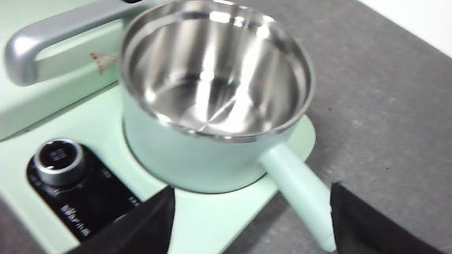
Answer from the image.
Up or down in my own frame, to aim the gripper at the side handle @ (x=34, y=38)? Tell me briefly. Move up.
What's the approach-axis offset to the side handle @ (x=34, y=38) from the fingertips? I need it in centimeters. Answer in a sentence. Ignoring sideways offset, the side handle @ (x=34, y=38) is ahead of the fingertips along the approach axis by 17.3 cm.
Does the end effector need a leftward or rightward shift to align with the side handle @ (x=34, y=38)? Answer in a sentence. To grasp the side handle @ (x=34, y=38), the jaws have to slide left.
